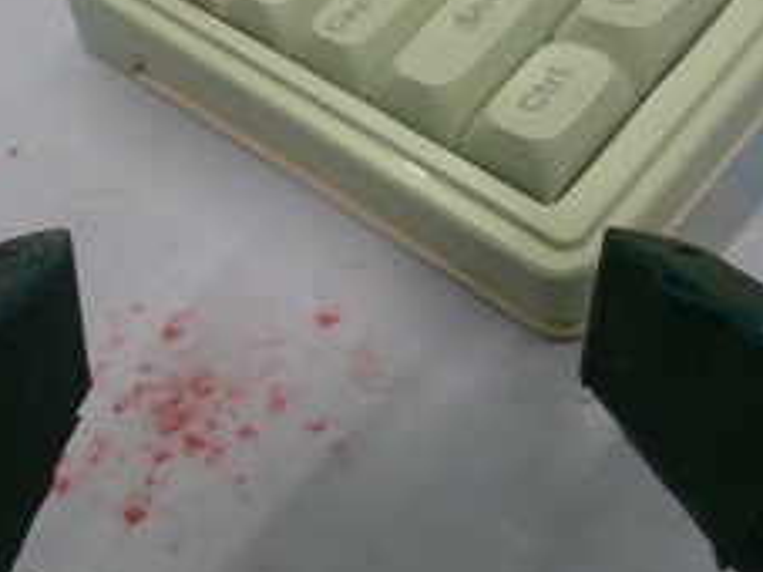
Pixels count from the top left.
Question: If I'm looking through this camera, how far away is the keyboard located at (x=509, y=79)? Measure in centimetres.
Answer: About 11.7 cm

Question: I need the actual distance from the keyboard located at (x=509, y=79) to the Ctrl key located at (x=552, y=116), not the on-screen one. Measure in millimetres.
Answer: About 14 mm

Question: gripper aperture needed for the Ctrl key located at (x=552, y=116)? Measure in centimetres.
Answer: About 2.3 cm

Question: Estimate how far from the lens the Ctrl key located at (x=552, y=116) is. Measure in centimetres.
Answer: About 10.6 cm

